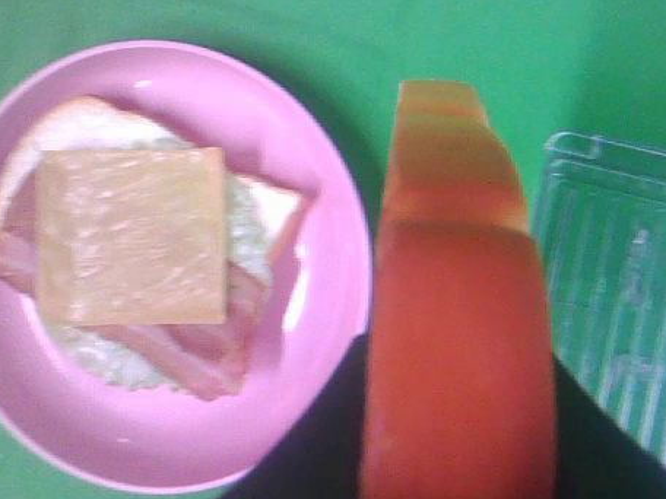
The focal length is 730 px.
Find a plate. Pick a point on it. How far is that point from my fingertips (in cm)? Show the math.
Where the fingertips would meet: pixel (433, 384), depth ≈ 12.0 cm
Plate: pixel (161, 439), depth ≈ 35.5 cm
Ahead = object depth - fingertip depth = 35.5 - 12.0 = 23.5 cm
Right of the fingertips ≈ -13.1 cm
Down from the fingertips ≈ 8.7 cm
Total distance = sqrt(ahead^2 + right^2 + down^2) = sqrt(23.5^2 + (-13.1)^2 + 8.7^2) = 28.3 cm
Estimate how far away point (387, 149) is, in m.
0.363
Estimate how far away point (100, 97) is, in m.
0.359
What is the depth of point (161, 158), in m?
0.345
